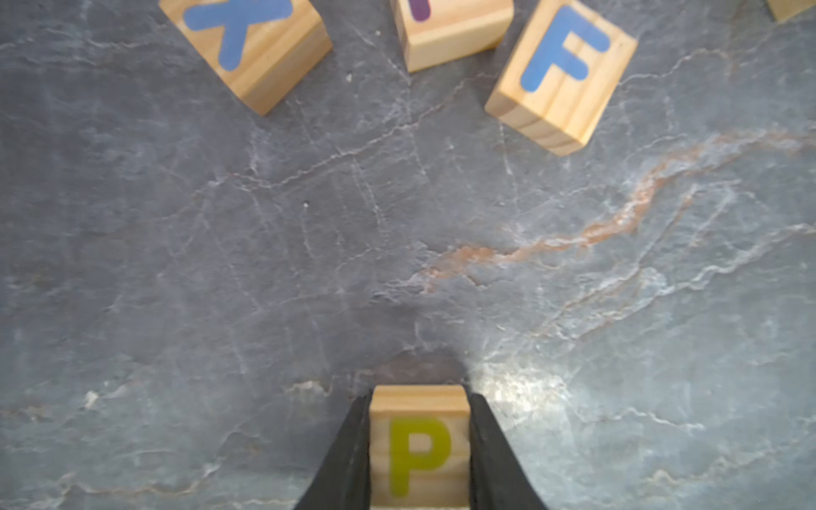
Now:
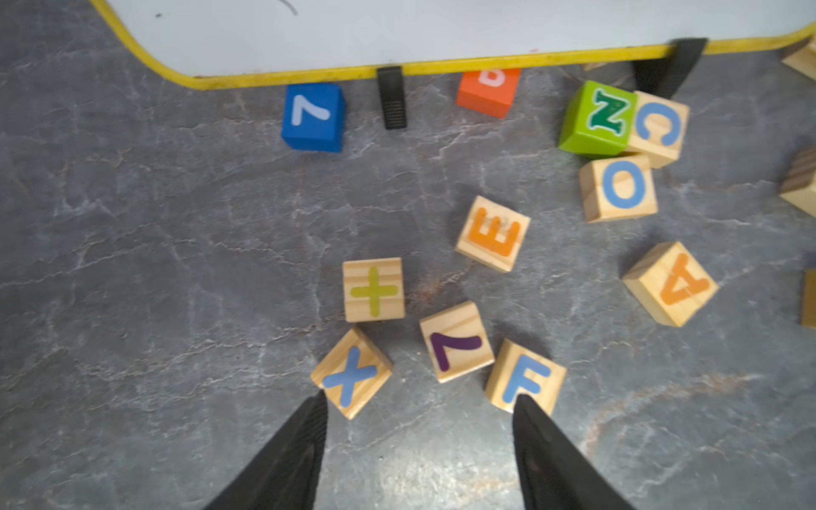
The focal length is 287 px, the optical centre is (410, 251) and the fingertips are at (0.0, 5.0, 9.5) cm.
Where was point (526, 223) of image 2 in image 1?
out of view
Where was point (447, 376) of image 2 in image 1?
[426, 31]
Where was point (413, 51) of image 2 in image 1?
out of view
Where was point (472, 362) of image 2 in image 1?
[473, 10]
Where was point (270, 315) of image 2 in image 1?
out of view
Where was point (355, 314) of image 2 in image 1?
out of view
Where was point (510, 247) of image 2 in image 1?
out of view
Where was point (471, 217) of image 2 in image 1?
out of view
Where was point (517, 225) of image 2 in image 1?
out of view
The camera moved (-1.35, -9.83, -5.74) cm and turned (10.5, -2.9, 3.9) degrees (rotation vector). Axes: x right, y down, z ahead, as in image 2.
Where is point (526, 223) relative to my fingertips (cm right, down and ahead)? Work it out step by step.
Match in image 1: out of view, so can't triangulate
Depth by eye ≈ 14.9 cm
Right of the camera = (x − centre x) × depth / focal length = (526 − 410) × 14.9 / 287 = 6.0 cm
Down from the camera = (y − centre y) × depth / focal length = (223 − 251) × 14.9 / 287 = -1.5 cm
Offset = (right, down, depth) − fingertips = (6.0, -1.5, 14.9) − (0.0, 5.0, 9.5) = (6.0, -6.5, 5.4) cm
If I closed now, would that point be between the fingertips? no
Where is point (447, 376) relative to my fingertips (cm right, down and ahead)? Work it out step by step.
Match in image 1: (426, 31)
Lens distortion: small
Corrected for the turn = (426, 31) rotated by (-10.5, 2.9, -3.9) degrees = (426, 104)
Parallax in y = 104 − 376 = -272 px
Pixels from centre = 104 − 251 = -147 px
Depth = (focal length × move down − pixels from centre × move ahead) / parallax = (287 × (-9.83) − (-147) × (-5.74)) / (-272) = (-2821.21 − 843.78) / (-272) = -3664.99 / (-272) = 13.5 cm
Right of the camera ≈ 1.7 cm
Down from the camera ≈ 5.5 cm
Offset = (right, down, depth) − fingertips = (1.7, 5.5, 13.5) − (0.0, 5.0, 9.5) = (1.7, 0.5, 4.0) cm
If I closed now, would that point be between the fingertips? no
